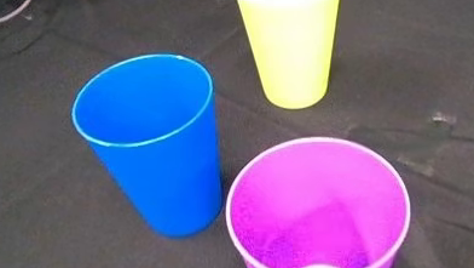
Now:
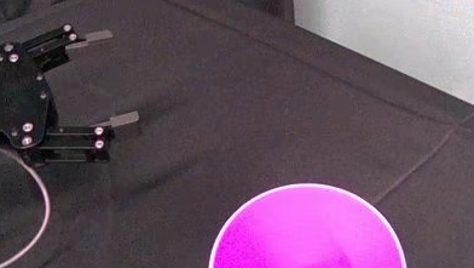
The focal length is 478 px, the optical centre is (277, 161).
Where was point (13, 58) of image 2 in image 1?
out of view
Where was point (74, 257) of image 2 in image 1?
[61, 35]
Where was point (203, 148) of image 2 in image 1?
out of view
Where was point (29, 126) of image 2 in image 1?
out of view
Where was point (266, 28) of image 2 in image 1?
out of view
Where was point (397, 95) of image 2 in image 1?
out of view
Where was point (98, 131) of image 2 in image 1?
out of view
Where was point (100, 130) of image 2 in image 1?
out of view
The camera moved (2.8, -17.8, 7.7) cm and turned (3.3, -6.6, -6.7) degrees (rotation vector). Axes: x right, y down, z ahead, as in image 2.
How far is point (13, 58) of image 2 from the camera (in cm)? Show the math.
Match in image 1: out of view, so can't triangulate
Estimated depth ≈ 31.9 cm
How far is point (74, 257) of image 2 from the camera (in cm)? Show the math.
Match in image 1: (61, 35)
Lens distortion: small
Without the rotation = (61, 35) rotated by (-3.3, 6.6, 6.7) degrees = (140, 49)
Parallax in y = 49 - 257 = -208 px
Pixels from centre = 49 - 161 = -112 px
Depth = (focal length * move down - pixels from centre * move ahead) / parallax = (478 * (-17.8) - (-112) * 7.7) / (-208) = (-8508.4 - (-862.4)) / (-208) = -7646 / (-208) = 36.8 cm
